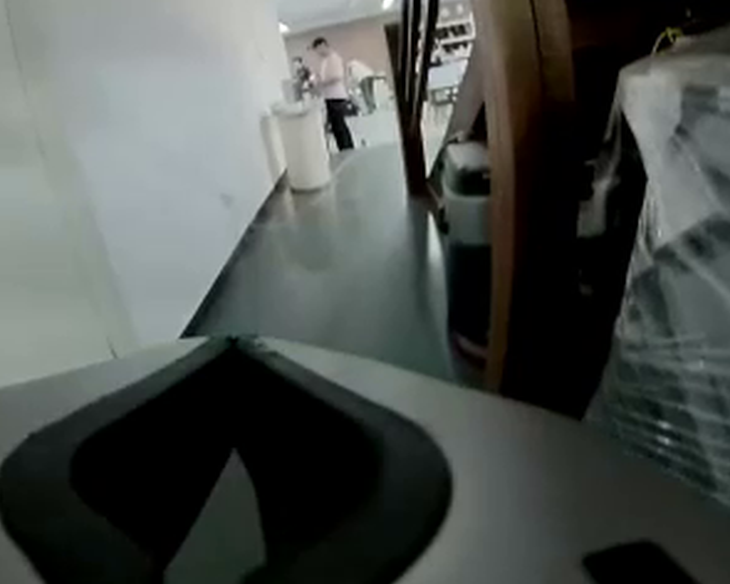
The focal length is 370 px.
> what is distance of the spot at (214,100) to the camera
approx. 196.6 centimetres
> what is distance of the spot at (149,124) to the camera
approx. 128.2 centimetres
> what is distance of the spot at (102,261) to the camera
approx. 105.6 centimetres
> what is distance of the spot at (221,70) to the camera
approx. 206.7 centimetres
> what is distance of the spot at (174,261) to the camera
approx. 154.2 centimetres
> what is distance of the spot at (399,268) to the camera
approx. 208.9 centimetres
